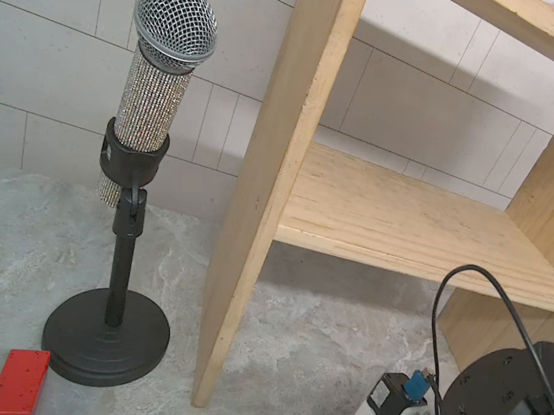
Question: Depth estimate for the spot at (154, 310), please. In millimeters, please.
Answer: around 495mm

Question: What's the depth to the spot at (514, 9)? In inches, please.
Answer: around 10.4in

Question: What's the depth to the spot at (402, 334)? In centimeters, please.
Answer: around 59.4cm

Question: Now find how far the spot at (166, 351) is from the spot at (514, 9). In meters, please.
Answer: around 0.429m

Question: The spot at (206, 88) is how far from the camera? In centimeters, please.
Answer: around 63.3cm

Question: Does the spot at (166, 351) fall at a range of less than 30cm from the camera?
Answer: no

